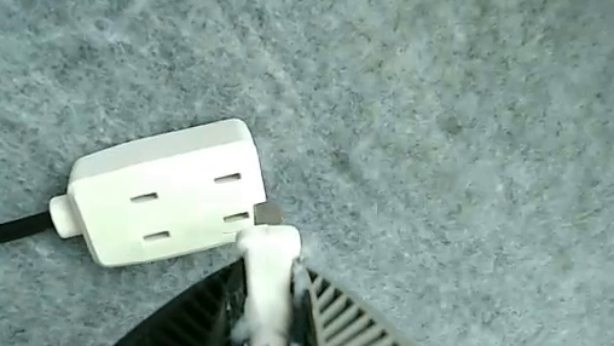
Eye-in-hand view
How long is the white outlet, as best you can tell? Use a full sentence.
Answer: The physical length of the white outlet comes to roughly 5.7cm.
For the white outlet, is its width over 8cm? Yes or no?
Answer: No
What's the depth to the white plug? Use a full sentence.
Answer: Measured from the camera, the white plug is 13.1cm away.
